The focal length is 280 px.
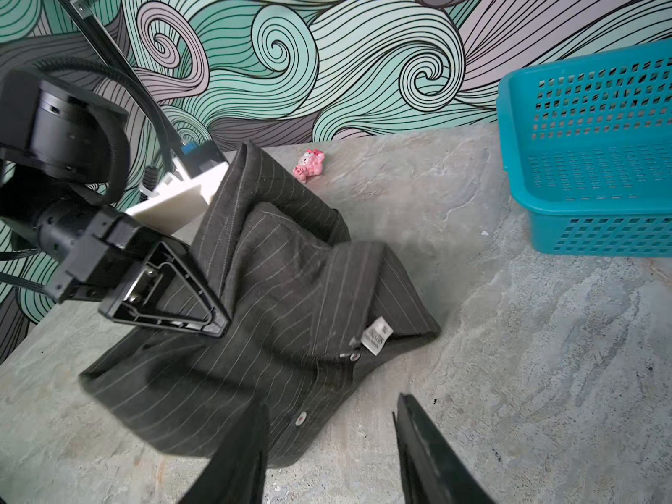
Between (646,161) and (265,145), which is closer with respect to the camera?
(646,161)

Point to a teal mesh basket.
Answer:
(614, 236)

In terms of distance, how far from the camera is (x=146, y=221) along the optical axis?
227 millimetres

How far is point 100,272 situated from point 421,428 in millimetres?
215

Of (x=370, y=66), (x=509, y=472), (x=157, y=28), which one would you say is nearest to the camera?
(x=509, y=472)

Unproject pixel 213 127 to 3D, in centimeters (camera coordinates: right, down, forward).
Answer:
(-34.0, -32.2, 77.2)

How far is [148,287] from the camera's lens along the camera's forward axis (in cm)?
21.2

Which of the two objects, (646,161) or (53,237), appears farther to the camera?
(646,161)

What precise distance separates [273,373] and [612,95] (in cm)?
52.4

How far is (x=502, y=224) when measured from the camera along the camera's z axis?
15.03 inches

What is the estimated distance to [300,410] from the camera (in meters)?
0.254

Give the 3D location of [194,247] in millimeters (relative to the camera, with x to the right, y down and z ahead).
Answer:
(-111, -3, 220)

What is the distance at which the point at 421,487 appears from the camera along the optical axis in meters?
0.076

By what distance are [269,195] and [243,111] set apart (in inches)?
22.64

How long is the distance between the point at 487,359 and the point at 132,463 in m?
0.422

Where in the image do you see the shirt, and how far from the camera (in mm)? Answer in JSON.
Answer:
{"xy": [287, 313], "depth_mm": 237}

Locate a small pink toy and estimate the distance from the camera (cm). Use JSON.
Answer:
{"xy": [309, 165], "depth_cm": 55.1}

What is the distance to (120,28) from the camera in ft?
2.096

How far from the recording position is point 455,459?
2.67 inches

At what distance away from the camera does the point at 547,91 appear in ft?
1.296
